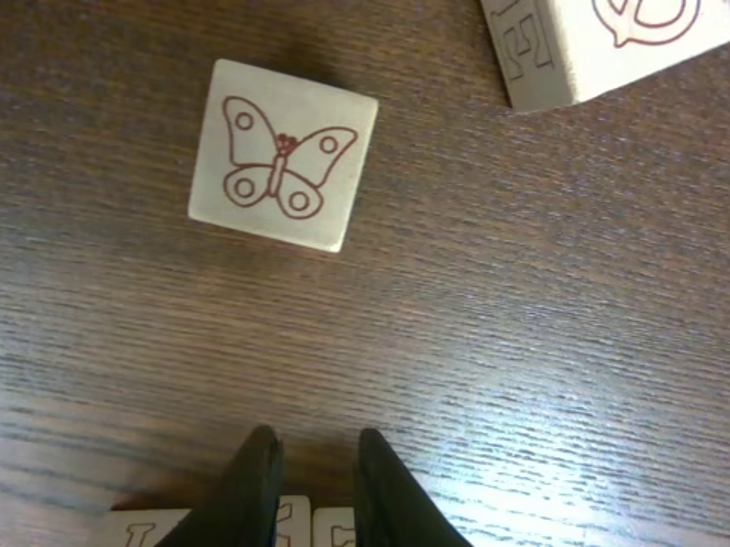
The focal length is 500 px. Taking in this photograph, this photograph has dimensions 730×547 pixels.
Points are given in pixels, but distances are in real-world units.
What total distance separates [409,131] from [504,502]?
0.111 meters

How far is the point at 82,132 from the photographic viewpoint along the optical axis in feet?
0.374

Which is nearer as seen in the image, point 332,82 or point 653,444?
point 332,82

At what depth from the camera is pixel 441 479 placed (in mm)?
147

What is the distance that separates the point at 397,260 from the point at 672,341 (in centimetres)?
8.0

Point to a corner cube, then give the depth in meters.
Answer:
[613, 44], 0.093 meters

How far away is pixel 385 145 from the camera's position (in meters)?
0.123

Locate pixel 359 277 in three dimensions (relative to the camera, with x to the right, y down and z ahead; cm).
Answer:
(-0.2, 0.1, 13.0)

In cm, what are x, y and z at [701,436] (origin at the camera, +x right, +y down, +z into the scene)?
(9.6, 4.7, 15.2)

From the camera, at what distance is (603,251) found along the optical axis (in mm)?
135

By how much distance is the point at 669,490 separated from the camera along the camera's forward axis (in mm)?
155

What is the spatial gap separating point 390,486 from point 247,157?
2.40 inches

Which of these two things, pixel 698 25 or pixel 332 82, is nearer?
pixel 698 25

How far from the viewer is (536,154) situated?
0.127m

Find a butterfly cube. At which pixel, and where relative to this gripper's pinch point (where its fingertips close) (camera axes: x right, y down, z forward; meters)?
(285,155), offset (-0.005, -0.056, -0.004)

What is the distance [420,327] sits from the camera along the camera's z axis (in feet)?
0.443

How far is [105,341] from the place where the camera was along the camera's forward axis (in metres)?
0.127

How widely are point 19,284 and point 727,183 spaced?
0.185m

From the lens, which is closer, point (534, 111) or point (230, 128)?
point (230, 128)
